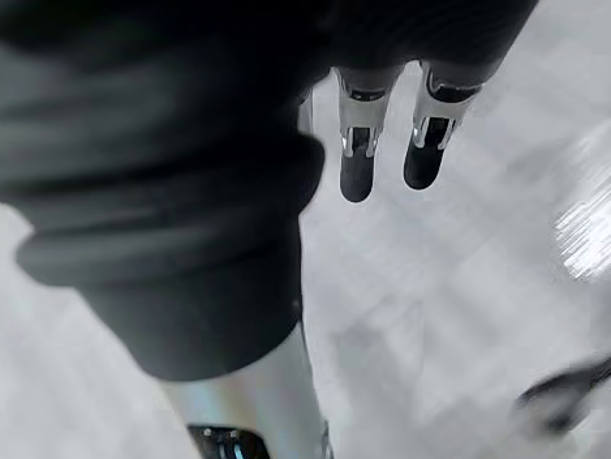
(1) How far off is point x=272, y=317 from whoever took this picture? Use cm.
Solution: 6.6 cm
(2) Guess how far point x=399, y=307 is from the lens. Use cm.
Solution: 53.0 cm
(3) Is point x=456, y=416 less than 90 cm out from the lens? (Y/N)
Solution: Y
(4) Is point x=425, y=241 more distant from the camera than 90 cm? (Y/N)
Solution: N
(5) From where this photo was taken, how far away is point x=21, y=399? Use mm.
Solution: 838 mm
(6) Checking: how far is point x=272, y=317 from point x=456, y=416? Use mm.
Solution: 500 mm
